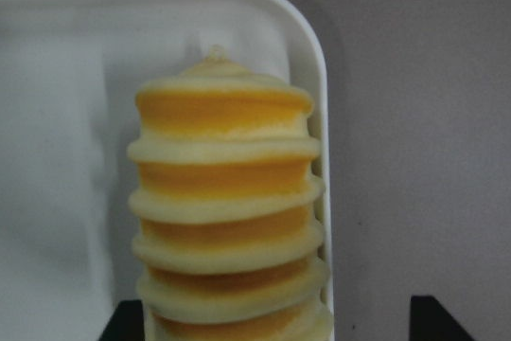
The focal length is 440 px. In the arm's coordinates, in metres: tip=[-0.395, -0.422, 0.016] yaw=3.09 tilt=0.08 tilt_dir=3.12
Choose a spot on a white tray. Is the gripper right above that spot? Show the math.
White tray: pixel (43, 69)
Where the gripper would land: (273, 308)
Error right in the image ≈ -0.081 m
Error up in the image ≈ 0.088 m
Image right, in the arm's axes = (cos(yaw), sin(yaw)) = (cos(3.09), sin(3.09)) = (-0.999, 0.052)
Image up, in the arm's axes = (-sin(yaw), cos(yaw)) = (-0.052, -0.999)
Move = error right × image right + error up × image up = -0.081 × (-0.999, 0.052) + 0.088 × (-0.052, -0.999) = (0.076, -0.092) m
New position = tip + move = (-0.395, -0.422) + (0.076, -0.092) = (-0.319, -0.514) m
Distance to move = √(0.076² + (-0.092)²) = 0.119 m
Lined up (within 0.02 m)? 0.119 ≥ 0.02, so no
